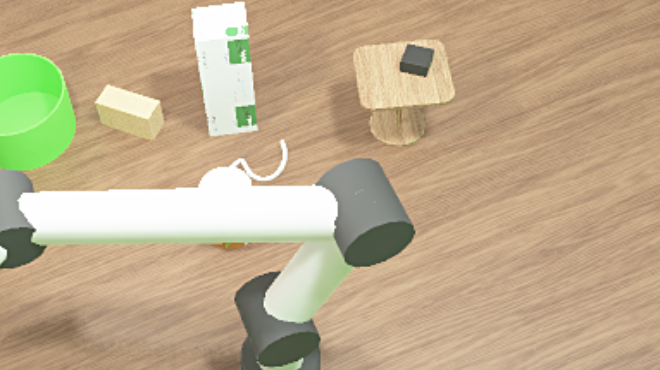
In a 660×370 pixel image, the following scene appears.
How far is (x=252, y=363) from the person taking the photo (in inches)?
49.41

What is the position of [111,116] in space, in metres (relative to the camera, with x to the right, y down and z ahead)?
(-0.348, -0.111, 1.499)

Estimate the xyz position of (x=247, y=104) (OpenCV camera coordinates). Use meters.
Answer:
(-0.127, -0.124, 1.465)

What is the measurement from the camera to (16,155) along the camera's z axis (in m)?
1.443

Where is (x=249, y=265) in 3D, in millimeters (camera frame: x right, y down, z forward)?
(-117, 117, 1381)

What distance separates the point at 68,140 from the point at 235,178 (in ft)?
1.095

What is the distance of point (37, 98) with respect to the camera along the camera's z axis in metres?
1.558

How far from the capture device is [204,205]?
1039 mm

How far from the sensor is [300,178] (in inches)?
57.89

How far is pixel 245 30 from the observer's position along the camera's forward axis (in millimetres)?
1348

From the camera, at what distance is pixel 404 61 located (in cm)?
140.8

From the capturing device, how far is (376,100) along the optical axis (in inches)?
55.02

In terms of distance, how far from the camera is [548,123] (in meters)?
1.530
